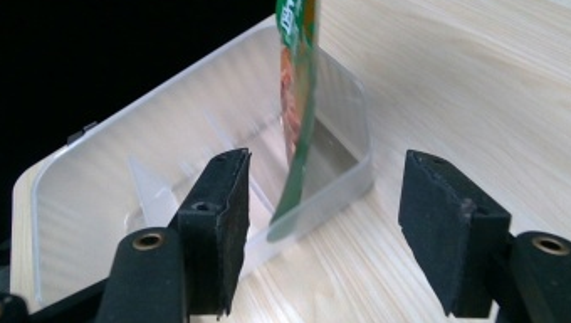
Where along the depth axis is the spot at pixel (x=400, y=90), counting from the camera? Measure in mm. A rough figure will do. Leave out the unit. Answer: 337
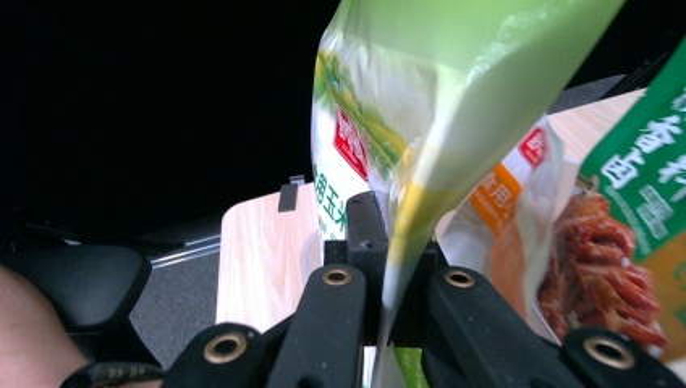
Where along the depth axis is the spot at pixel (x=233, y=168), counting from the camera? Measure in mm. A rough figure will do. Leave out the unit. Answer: 1012
